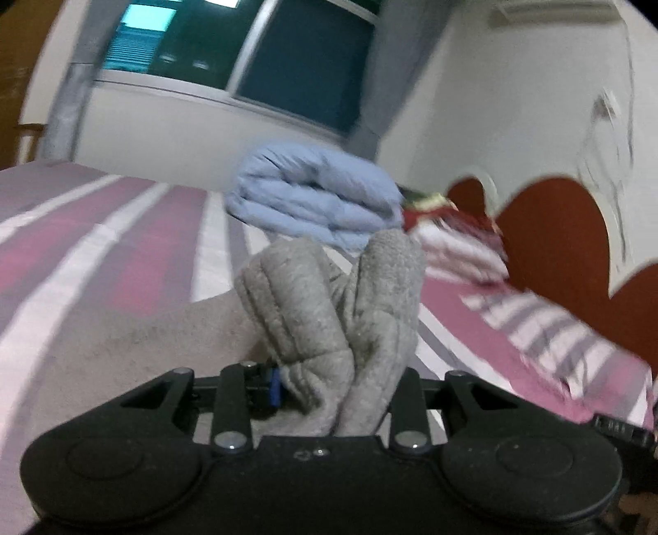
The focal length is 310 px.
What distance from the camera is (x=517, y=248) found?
3.573ft

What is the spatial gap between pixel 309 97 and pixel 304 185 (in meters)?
1.079

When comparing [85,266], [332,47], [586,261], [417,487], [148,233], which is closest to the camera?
[417,487]

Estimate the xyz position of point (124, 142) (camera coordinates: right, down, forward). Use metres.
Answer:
(-1.017, -0.688, 1.232)

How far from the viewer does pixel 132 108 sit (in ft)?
3.874

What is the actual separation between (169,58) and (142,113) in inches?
13.66

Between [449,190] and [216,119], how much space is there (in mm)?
1290

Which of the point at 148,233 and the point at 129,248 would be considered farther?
the point at 148,233

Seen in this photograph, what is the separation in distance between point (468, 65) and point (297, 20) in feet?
3.566

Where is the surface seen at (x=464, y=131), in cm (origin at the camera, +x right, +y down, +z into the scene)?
(81.8, -83.5, 150.2)

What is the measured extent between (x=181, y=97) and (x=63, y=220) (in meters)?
1.215

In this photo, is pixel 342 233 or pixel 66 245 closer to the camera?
pixel 66 245

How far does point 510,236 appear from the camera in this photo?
1126mm

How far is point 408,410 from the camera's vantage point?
0.241ft

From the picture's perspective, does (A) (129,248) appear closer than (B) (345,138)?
Yes

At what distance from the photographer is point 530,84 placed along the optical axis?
1062 mm

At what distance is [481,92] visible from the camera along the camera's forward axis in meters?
1.372

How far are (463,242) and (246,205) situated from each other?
0.709 m

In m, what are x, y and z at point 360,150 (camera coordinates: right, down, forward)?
(0.224, -0.729, 1.683)

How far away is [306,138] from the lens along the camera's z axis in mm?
1647

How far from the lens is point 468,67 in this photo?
145.2 cm

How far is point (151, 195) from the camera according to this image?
0.764 m

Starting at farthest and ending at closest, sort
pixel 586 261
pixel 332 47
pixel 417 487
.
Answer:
pixel 332 47 → pixel 586 261 → pixel 417 487
